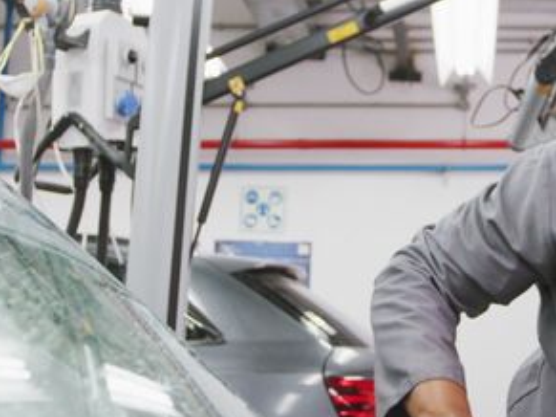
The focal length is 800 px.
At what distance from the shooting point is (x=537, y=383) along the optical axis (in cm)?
158

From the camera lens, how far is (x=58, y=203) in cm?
783

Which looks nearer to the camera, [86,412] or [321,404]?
[86,412]

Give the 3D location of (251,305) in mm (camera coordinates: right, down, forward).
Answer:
(-93, 349, 2924)

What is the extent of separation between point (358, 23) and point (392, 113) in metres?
4.29

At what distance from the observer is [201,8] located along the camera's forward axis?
7.32 ft

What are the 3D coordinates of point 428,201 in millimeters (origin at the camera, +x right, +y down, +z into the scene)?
(1379, -61, 7196)

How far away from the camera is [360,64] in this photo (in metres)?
7.58

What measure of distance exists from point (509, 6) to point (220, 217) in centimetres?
325

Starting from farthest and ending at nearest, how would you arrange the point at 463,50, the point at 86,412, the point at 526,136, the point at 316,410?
1. the point at 463,50
2. the point at 526,136
3. the point at 316,410
4. the point at 86,412

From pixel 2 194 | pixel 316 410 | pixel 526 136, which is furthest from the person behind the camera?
pixel 526 136

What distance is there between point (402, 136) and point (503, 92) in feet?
3.32

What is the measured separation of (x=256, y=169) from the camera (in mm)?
7571

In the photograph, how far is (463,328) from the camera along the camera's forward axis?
687cm

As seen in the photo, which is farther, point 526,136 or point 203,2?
point 526,136

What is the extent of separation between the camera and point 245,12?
7564 mm

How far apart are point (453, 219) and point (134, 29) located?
51.8 inches

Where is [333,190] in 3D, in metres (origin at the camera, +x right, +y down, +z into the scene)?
(0.52, -0.17, 7.39)

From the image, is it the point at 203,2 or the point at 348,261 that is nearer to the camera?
the point at 203,2

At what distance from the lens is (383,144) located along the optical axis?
7.29 m

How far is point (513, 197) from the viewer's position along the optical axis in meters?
1.45

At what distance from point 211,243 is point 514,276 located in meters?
6.29

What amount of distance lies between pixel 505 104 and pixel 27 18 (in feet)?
18.3
